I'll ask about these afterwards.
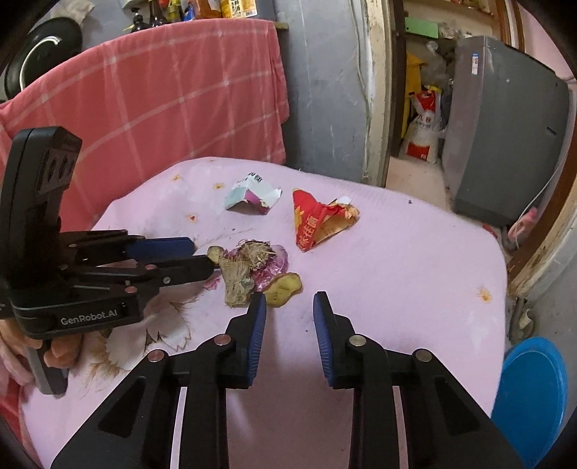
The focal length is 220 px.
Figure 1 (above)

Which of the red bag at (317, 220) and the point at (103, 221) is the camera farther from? the point at (103, 221)
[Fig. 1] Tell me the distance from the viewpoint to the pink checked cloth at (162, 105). approx. 10.0 inches
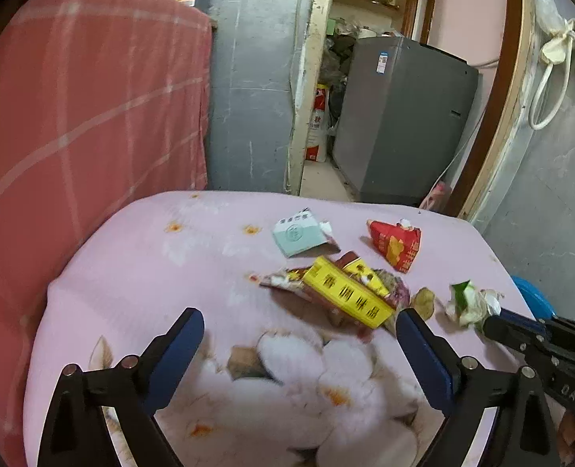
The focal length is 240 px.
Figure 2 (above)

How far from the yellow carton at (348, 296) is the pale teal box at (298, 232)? approx. 3.2 inches
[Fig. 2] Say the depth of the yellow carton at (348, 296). approx. 4.9 inches
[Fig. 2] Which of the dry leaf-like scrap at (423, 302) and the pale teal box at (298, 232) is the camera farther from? the pale teal box
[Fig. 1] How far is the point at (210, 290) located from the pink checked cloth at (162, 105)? approx. 11.8 inches
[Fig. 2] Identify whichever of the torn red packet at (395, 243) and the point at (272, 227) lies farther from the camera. the point at (272, 227)
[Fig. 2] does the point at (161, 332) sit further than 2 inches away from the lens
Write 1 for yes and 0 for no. 1
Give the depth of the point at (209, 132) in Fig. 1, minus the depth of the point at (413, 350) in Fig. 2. 10.9 inches
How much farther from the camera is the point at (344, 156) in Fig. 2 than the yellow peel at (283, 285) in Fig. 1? 45.4 inches
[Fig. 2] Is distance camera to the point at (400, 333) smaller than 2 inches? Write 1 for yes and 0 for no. 0
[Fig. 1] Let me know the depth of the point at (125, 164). approx. 10.0 inches
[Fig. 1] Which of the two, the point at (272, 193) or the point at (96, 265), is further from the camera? the point at (272, 193)
